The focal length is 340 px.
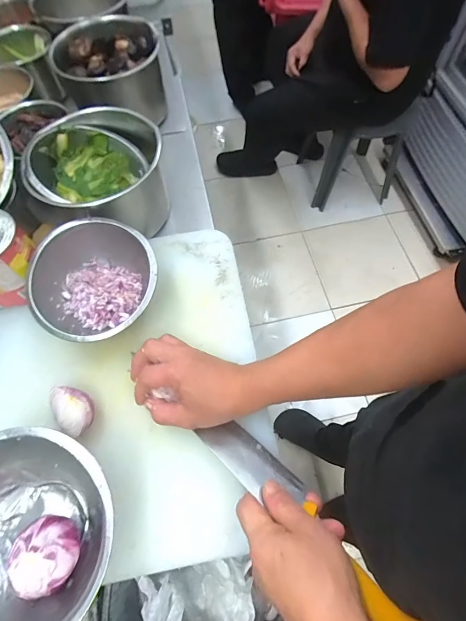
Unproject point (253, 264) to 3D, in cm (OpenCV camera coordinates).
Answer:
(8.9, -19.7, 148.3)

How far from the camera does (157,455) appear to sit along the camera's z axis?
377 mm

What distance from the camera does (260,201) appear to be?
1.599 meters

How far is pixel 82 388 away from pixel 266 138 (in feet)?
4.849

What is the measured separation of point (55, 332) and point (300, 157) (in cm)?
168.0

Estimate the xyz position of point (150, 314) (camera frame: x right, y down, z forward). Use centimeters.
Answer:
(-10.6, 0.5, 44.3)

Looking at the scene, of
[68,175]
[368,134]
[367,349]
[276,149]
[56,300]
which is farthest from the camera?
[276,149]

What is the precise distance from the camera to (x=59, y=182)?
18.24 inches

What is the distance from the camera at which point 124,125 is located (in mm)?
486

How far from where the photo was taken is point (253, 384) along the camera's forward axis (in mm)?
339

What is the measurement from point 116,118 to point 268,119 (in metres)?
1.134

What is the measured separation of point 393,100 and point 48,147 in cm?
113.1

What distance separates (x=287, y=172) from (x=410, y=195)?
0.597 metres

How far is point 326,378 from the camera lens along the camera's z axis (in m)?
0.314

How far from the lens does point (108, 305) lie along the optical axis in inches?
16.84

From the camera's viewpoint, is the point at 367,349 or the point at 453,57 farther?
the point at 453,57

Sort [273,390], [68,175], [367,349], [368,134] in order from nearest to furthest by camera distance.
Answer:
[367,349] → [273,390] → [68,175] → [368,134]

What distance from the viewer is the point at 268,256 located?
4.923ft

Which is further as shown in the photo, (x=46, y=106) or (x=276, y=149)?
(x=276, y=149)

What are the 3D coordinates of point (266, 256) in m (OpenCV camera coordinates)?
(0.145, -0.236, 1.500)

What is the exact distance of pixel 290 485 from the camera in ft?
1.108

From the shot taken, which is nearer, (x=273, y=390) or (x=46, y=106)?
(x=273, y=390)

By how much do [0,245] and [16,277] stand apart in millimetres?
39
